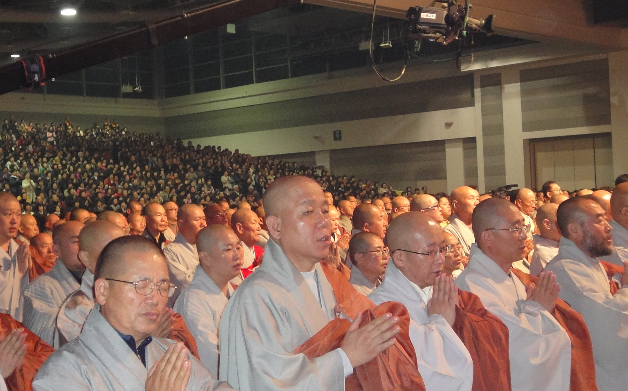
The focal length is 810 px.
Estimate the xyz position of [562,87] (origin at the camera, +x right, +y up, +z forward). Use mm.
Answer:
(5516, 2393, 18693)

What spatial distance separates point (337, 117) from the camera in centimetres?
2298

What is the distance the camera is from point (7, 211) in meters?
6.08

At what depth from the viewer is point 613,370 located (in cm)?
443

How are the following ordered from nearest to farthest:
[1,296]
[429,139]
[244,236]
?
[1,296] < [244,236] < [429,139]

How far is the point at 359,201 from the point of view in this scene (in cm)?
1507

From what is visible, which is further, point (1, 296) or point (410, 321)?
point (1, 296)

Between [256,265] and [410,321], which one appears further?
[256,265]

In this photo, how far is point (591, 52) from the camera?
59.3 feet

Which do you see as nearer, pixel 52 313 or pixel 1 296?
pixel 52 313

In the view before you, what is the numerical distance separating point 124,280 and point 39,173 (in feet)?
43.7

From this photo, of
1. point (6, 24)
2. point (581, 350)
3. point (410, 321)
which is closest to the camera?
point (410, 321)

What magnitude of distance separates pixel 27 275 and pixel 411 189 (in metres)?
15.7

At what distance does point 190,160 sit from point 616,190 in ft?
51.7

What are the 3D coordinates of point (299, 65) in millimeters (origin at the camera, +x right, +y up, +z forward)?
(-422, 3750, 23501)

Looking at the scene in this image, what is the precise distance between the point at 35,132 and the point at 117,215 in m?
12.0

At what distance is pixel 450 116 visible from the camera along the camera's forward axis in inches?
806

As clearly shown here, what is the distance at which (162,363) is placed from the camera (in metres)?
2.35

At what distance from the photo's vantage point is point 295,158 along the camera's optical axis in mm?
24061

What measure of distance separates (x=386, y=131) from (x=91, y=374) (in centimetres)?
1969

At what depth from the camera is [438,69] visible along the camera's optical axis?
66.8 feet

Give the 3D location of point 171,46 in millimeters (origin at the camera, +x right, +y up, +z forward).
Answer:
(-4600, 4821, 25929)

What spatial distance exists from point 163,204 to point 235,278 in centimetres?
704
